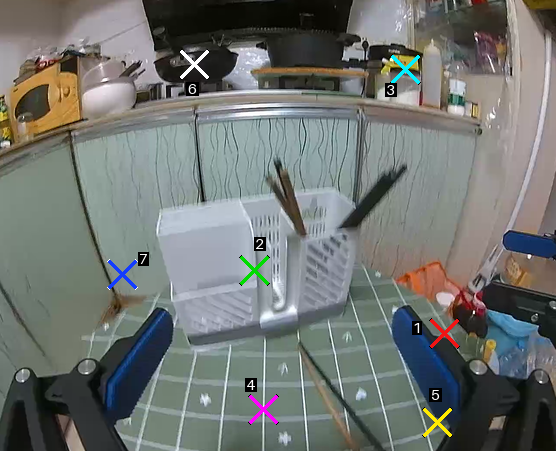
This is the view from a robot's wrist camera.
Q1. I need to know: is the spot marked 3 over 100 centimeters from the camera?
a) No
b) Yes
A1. a

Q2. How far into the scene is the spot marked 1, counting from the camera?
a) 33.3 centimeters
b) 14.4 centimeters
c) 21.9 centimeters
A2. a

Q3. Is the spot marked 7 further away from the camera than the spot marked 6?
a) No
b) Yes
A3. b

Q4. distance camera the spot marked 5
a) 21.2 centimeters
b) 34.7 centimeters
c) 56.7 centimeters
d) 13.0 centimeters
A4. a

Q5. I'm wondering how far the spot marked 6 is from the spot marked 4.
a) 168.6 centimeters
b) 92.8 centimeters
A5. b

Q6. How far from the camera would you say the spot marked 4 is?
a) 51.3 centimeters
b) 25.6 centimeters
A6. b

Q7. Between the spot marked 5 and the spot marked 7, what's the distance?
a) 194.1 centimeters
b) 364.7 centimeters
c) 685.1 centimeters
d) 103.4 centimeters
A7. d

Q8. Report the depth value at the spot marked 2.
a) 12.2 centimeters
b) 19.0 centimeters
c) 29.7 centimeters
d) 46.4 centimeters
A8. c

